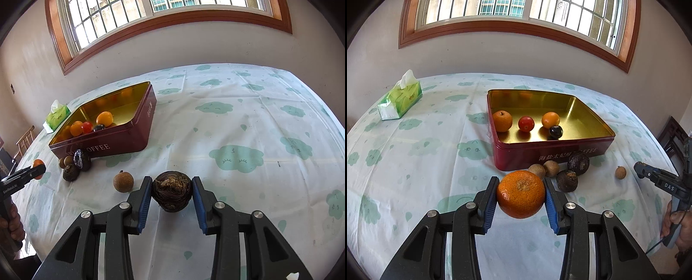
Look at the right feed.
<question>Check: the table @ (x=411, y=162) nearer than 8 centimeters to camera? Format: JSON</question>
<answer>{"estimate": false}</answer>
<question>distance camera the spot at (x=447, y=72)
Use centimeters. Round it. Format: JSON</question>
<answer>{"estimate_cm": 58}</answer>
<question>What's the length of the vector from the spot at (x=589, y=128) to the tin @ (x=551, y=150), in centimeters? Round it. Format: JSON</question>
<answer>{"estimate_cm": 18}</answer>
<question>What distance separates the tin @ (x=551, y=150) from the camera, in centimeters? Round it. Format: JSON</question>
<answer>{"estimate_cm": 18}</answer>
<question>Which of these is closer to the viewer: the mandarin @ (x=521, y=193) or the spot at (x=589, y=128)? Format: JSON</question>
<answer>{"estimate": "mandarin @ (x=521, y=193)"}</answer>
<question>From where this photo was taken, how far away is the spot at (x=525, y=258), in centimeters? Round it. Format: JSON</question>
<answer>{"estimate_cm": 10}</answer>
